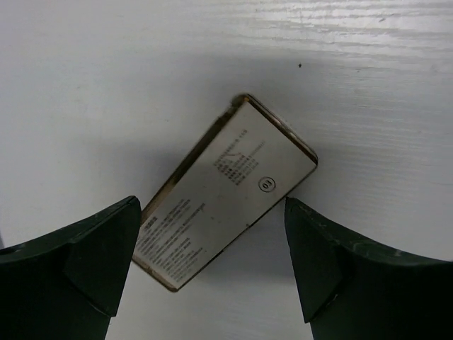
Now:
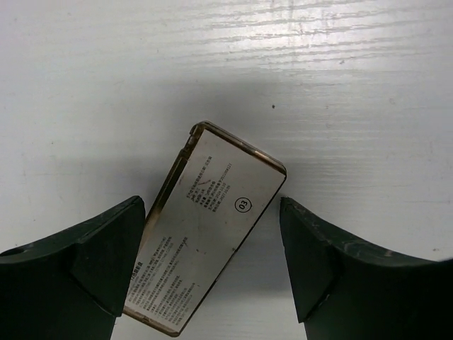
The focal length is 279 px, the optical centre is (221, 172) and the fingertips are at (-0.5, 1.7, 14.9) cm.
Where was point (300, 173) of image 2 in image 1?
[331, 161]
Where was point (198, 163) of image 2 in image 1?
[232, 134]
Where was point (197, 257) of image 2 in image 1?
[211, 224]
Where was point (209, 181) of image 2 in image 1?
[239, 154]
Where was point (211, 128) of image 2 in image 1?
[252, 101]
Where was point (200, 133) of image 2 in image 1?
[240, 104]
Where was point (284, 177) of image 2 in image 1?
[314, 166]
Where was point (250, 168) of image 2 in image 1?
[282, 150]
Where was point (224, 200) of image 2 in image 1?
[249, 176]
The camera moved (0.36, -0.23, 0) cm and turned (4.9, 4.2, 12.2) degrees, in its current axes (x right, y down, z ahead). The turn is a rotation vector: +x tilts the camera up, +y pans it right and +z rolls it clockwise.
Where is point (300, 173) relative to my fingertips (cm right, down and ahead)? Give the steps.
In image 1: (331, 161)
Lens distortion: small
With the camera's turn undone = (331, 161) rotated by (-4.9, -4.2, -12.2) degrees = (306, 164)
Parallax in y = 164 − 173 = -9 px, too small to triangulate
Depth ≈ 14.5 cm
Right of the camera = (x − centre x) × depth / focal length = (300 − 221) × 14.5 / 279 = 4.1 cm
Down from the camera = (y − centre y) × depth / focal length = (173 − 172) × 14.5 / 279 = 0.1 cm
From the fingertips = (right, down, depth) − fingertips = (4.1, 0.1, 14.5) − (-0.5, 1.7, 14.9) = (4.6, -1.6, -0.4) cm
Is that point where the fingertips would close? maybe
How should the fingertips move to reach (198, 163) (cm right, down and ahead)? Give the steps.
In image 1: (232, 134)
Lens distortion: small
With the camera's turn undone = (232, 134) rotated by (-4.9, -4.2, -12.2) degrees = (206, 159)
Parallax in x = 206 − 198 = 8 px, too small to triangulate
Depth ≈ 13.8 cm
Right of the camera = (x − centre x) × depth / focal length = (198 − 221) × 13.8 / 279 = -1.1 cm
Down from the camera = (y − centre y) × depth / focal length = (163 − 172) × 13.8 / 279 = -0.4 cm
From the fingertips = (right, down, depth) − fingertips = (-1.1, -0.4, 13.8) − (-0.5, 1.7, 14.9) = (-0.6, -2.1, -1.1) cm
Is that point where the fingertips would close? no
